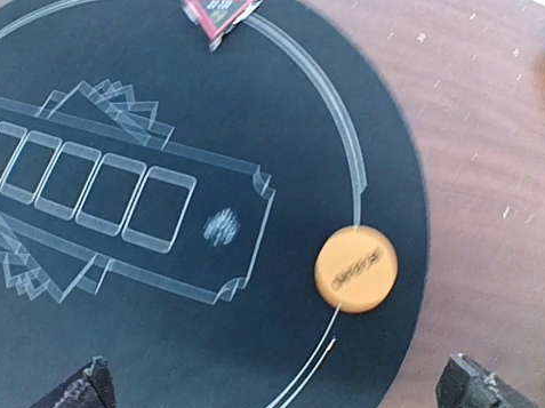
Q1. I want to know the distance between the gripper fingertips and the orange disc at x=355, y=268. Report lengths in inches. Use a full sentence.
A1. Measured at the fingertips, my distance to the orange disc at x=355, y=268 is 5.6 inches.

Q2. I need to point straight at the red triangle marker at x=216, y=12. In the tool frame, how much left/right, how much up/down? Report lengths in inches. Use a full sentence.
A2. The in-plane displacement from the gripper axis to the red triangle marker at x=216, y=12 amounts to 2.0 inches left and 3.7 inches up.

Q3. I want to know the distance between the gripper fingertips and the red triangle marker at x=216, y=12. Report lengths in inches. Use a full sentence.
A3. Measured at the fingertips, my distance to the red triangle marker at x=216, y=12 is 11.3 inches.

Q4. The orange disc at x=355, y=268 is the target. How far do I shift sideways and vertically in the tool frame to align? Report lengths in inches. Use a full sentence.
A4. To line the gripper up with the orange disc at x=355, y=268 in its own frame, it should move 1.8 inches right and 2.0 inches down.

